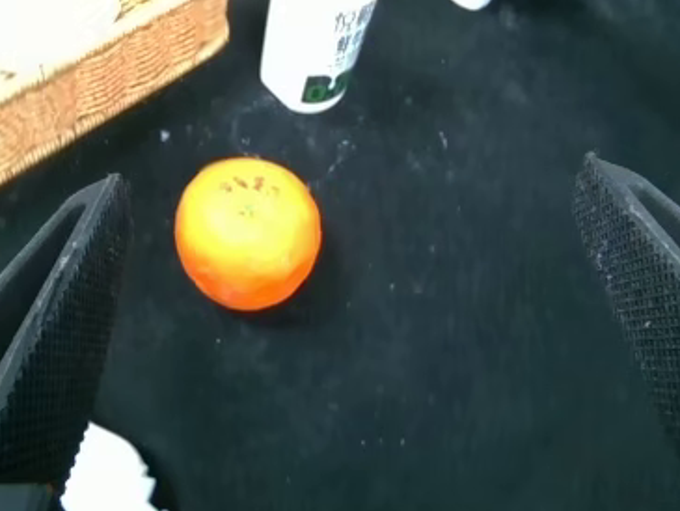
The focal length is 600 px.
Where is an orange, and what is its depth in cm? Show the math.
Pixel: (246, 220)
Edges: (248, 159), (248, 310)
Apparent size = 310 − 159 = 151 px
True size ≈ 7.3 cm
Distance from the camera = focal length × true size ÷ apparent size = 600 × 7.3 ÷ 151 = 29.0 cm
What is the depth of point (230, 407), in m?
0.300
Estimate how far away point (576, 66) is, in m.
0.447
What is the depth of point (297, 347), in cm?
31.9
